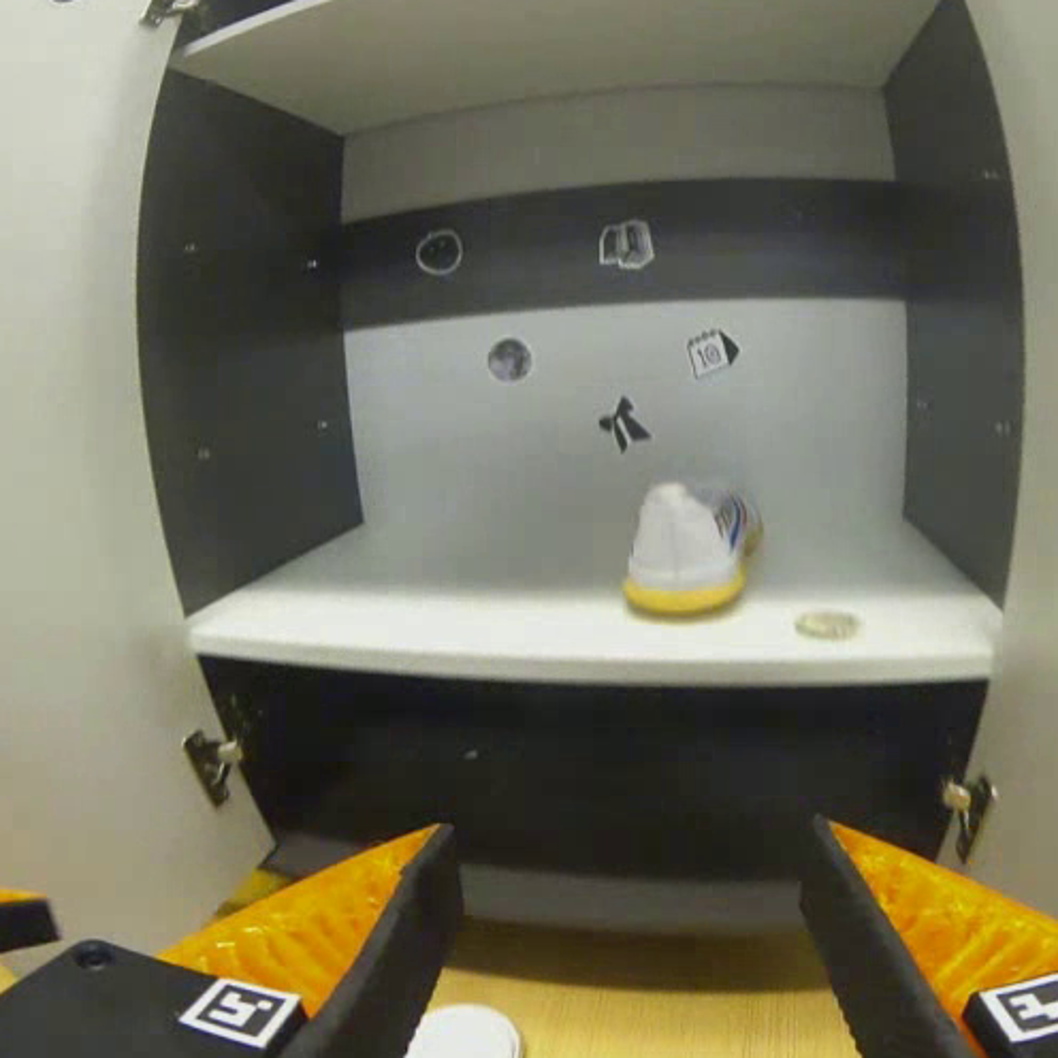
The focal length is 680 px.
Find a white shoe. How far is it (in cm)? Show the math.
Pixel: (698, 525)
Edge pixels: (636, 538), (742, 561)
Span in pixels = sqrt((742 - 636)^2 + (561 - 538)^2) = 108 px
Physical span: about 5.6 cm
Depth = focal length * physical span / span in pixels = 680 * 5.6 / 108 = 35.3 cm
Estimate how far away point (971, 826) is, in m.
0.30
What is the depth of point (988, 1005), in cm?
6.0
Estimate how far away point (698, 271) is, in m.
0.49
